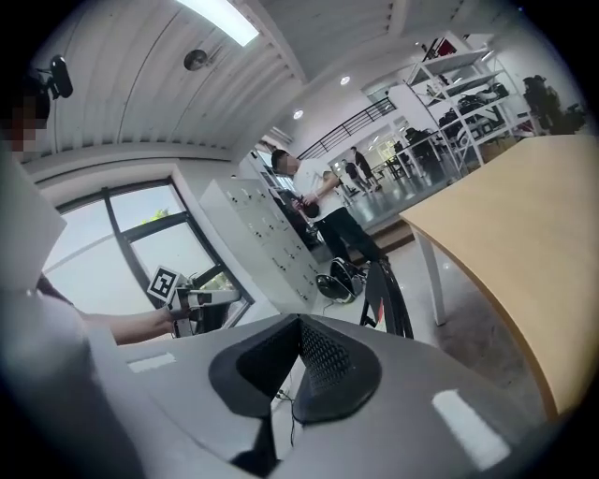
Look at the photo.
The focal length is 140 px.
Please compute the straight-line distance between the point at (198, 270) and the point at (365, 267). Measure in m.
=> 2.01
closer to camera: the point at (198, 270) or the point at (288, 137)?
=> point at (198, 270)
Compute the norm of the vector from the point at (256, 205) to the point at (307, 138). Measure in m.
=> 6.86
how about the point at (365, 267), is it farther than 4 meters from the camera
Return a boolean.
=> false
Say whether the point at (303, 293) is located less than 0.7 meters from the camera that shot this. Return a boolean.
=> false
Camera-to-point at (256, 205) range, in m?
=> 1.71
